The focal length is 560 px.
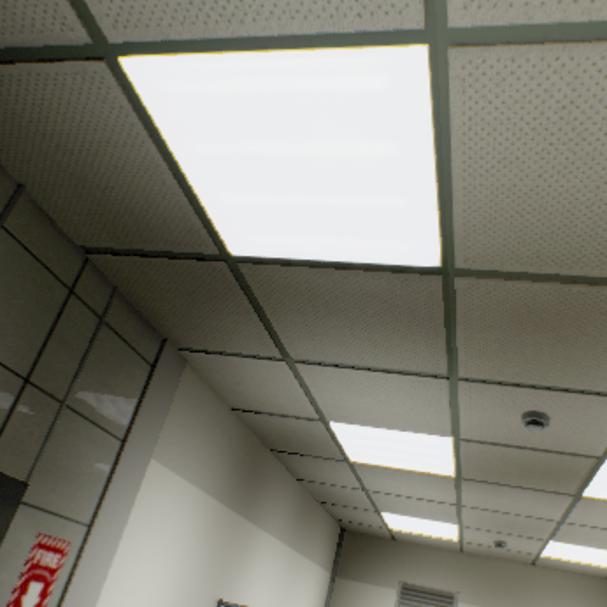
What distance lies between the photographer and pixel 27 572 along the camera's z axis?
2.65m

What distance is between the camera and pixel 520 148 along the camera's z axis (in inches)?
67.8

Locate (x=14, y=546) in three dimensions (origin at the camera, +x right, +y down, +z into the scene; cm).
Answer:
(-131, 113, 259)

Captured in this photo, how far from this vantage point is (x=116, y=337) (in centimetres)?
321

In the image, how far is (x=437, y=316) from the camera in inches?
103

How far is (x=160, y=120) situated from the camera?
205cm

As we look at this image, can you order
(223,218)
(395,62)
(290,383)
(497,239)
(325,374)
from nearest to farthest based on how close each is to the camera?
(395,62), (497,239), (223,218), (325,374), (290,383)

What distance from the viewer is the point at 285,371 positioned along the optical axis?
361cm

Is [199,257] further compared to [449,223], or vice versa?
[199,257]

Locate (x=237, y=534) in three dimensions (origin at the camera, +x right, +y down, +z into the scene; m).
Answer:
(-0.56, 2.03, 4.78)

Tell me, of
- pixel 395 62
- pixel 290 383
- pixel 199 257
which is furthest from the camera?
pixel 290 383

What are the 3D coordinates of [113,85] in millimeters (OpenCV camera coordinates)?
(-599, -686, 1973)

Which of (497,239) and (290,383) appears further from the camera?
(290,383)

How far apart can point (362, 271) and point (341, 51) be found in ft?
3.31

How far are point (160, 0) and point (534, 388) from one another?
2471 millimetres

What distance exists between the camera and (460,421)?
362 cm

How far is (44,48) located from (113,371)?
1.72 meters

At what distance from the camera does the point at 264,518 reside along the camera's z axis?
209 inches

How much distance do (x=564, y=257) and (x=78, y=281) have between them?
225 centimetres

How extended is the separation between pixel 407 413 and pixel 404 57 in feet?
8.48

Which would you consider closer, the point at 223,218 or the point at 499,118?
the point at 499,118

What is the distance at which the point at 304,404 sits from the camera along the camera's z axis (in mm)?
4037

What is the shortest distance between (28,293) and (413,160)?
1803 millimetres
